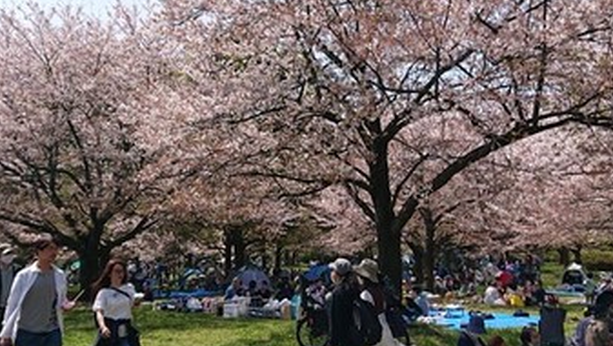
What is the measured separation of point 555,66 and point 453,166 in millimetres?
2236

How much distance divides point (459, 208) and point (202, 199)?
12895mm

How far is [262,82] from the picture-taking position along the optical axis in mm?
12014

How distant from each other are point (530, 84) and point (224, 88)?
4348mm

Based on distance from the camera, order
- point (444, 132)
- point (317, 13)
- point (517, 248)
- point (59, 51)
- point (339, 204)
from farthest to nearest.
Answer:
point (517, 248)
point (339, 204)
point (59, 51)
point (444, 132)
point (317, 13)

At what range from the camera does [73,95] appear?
66.9 ft

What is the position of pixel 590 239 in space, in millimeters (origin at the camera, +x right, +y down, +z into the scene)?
(10290, 2399, 30415)

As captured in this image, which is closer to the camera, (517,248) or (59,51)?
(59,51)

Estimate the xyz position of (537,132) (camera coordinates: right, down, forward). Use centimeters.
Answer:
(326, -58, 1179)

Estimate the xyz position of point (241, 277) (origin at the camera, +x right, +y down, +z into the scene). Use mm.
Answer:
(-1935, 3082, 24875)

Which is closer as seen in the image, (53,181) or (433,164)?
(433,164)

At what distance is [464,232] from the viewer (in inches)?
1278

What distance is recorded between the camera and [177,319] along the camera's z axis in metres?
17.3

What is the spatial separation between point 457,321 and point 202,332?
240 inches

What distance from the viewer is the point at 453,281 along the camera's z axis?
98.5ft

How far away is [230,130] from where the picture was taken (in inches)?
491

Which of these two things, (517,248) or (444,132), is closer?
(444,132)

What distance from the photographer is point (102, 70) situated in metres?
20.7

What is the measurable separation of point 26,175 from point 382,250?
36.8 ft

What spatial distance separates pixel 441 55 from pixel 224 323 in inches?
301

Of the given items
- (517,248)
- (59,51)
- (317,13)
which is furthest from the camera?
(517,248)

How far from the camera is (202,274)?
1412 inches

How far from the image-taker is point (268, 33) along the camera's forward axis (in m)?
12.1
